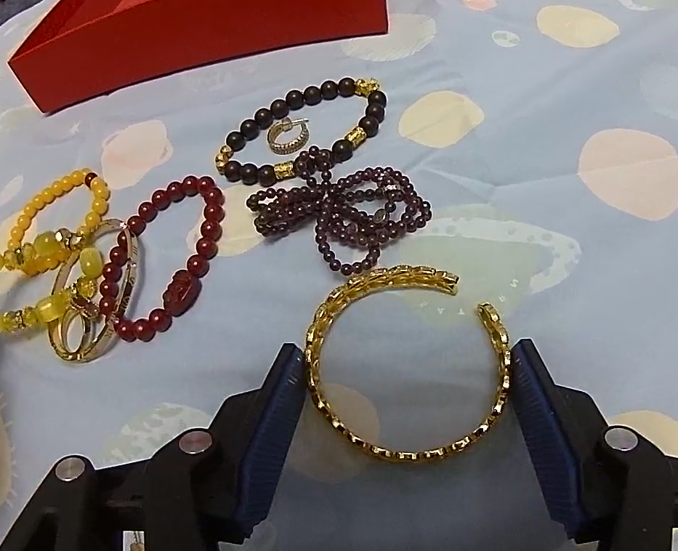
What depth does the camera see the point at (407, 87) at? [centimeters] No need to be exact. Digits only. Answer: 18
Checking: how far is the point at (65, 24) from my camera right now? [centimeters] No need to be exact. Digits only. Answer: 25
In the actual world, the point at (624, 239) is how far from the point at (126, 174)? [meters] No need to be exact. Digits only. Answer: 0.21
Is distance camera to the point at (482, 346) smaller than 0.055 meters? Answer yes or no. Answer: No.
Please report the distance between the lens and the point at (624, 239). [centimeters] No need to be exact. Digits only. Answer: 13
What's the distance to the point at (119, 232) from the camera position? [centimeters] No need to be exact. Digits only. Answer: 18
